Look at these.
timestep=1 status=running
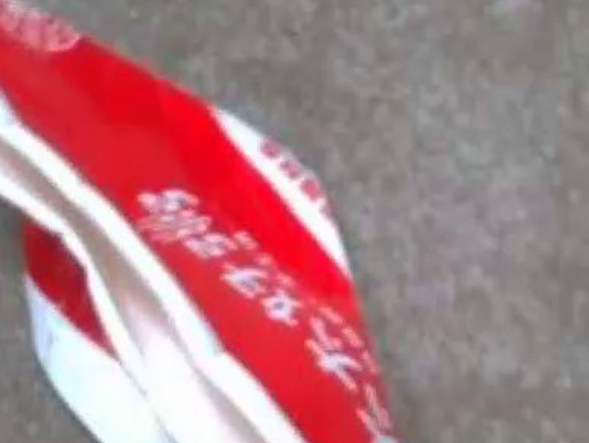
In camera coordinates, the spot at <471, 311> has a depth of 26 cm.
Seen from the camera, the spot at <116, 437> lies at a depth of 21 cm.
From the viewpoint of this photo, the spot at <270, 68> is 28 cm away.
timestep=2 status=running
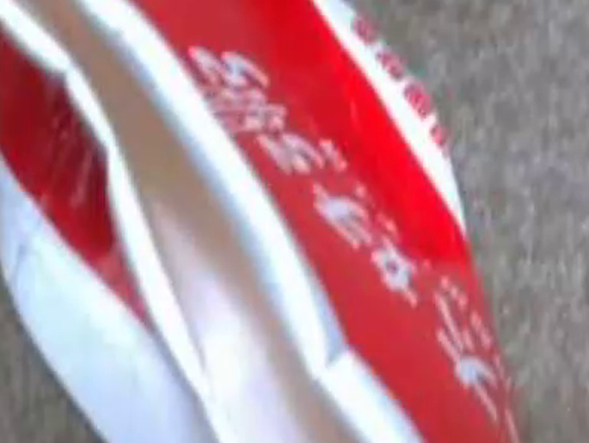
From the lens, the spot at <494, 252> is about 19 cm away.
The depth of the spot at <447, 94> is 20 cm.
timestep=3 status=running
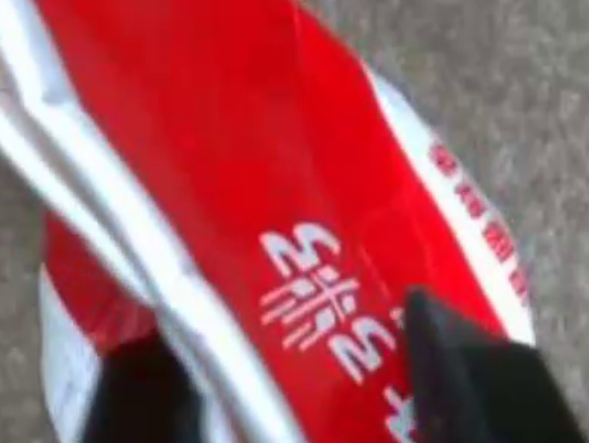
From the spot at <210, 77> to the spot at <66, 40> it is 3 cm.
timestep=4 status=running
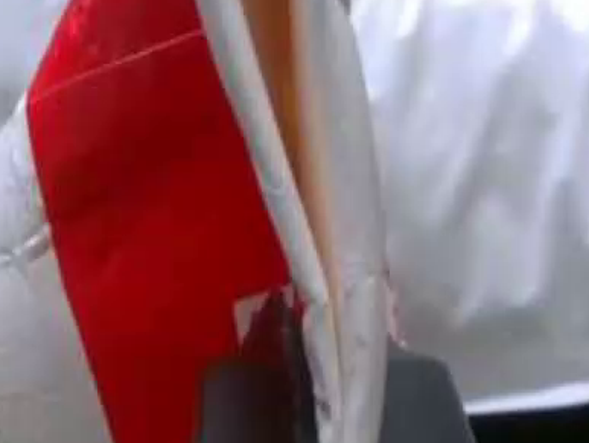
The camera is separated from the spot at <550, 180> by 46 cm.
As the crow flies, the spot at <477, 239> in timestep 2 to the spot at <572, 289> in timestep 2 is 3 cm.
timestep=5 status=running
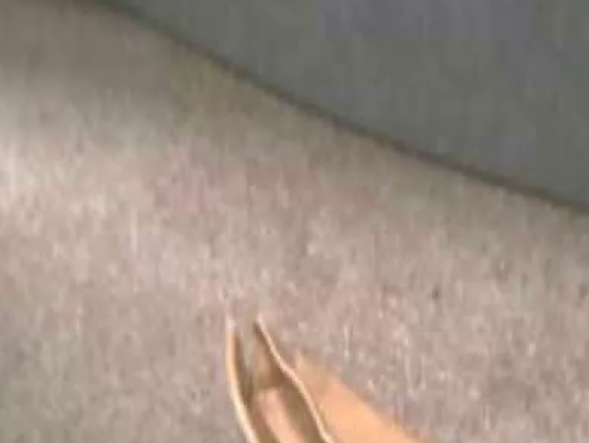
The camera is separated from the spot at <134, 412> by 34 cm.
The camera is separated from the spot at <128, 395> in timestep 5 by 34 cm.
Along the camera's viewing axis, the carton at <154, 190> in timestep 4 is 15 cm out.
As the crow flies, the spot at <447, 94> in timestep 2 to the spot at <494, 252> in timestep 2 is 3 cm.
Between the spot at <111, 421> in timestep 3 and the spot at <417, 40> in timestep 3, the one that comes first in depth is the spot at <111, 421> in timestep 3.
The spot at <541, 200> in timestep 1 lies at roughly 28 cm from the camera.
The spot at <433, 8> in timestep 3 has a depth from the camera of 20 cm.
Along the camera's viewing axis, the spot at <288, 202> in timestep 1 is 24 cm out.
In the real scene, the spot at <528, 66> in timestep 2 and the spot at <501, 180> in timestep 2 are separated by 3 cm, point to point.
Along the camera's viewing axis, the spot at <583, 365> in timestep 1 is 26 cm out.
